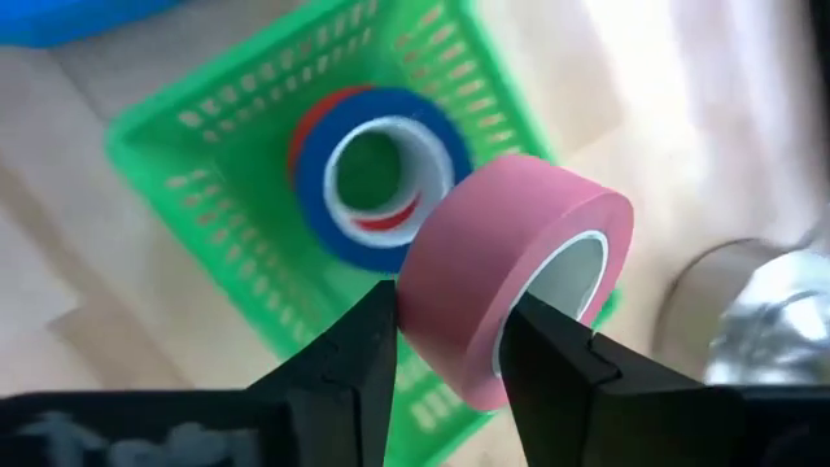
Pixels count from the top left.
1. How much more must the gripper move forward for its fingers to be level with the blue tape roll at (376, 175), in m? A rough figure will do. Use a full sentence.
In the pointing direction, the distance still to close between the jaws and the blue tape roll at (376, 175) is 0.09 m.
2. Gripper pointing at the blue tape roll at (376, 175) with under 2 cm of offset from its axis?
Nope.
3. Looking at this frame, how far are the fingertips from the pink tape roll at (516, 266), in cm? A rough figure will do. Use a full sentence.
From the fingertips, the distance to the pink tape roll at (516, 266) comes to 3 cm.
